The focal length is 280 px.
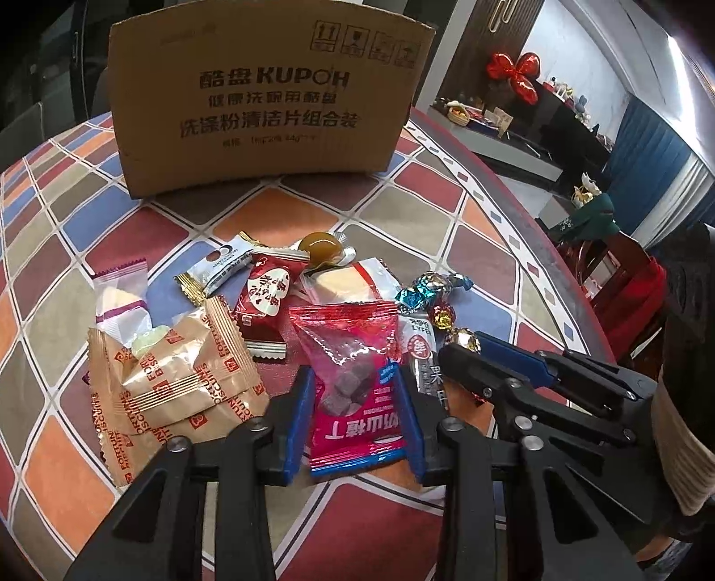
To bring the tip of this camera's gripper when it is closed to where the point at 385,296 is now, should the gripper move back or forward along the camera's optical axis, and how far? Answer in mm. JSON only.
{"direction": "forward", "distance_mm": 22}

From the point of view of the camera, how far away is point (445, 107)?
1666 millimetres

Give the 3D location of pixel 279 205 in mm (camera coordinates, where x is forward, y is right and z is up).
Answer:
(190, -55, 73)

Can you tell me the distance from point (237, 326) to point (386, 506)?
10.7 centimetres

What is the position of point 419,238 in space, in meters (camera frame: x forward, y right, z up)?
(0.205, 0.050, 0.051)

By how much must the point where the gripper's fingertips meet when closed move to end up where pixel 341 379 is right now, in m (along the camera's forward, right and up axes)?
(-0.021, -0.005, 0.004)

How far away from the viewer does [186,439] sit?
66 millimetres

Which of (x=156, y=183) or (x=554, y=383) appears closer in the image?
(x=554, y=383)

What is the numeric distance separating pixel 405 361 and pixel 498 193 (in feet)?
0.934

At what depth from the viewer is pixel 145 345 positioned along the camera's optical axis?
0.331ft

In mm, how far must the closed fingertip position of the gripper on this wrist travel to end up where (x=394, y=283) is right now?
65

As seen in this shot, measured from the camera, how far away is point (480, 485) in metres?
0.051

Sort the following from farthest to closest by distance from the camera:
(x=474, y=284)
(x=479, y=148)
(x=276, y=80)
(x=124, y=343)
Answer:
(x=479, y=148)
(x=474, y=284)
(x=276, y=80)
(x=124, y=343)

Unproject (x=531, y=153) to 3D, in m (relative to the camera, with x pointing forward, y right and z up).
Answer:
(2.041, 1.789, 1.511)

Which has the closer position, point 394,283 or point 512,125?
point 394,283

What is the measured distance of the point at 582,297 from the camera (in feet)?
0.730

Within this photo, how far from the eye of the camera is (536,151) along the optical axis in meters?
2.141

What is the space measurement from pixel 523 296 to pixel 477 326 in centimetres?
7.1

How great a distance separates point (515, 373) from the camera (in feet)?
0.339

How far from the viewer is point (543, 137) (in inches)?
82.98

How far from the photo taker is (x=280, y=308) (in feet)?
0.459

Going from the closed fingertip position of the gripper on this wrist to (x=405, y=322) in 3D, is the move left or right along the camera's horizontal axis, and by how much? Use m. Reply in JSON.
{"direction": "right", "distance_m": 0.027}

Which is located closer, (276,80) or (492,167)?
(276,80)

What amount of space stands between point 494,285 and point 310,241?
0.144 meters

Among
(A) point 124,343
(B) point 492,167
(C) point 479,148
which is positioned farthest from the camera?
(B) point 492,167

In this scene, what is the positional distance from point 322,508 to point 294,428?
57 millimetres

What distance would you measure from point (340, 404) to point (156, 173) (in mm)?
200
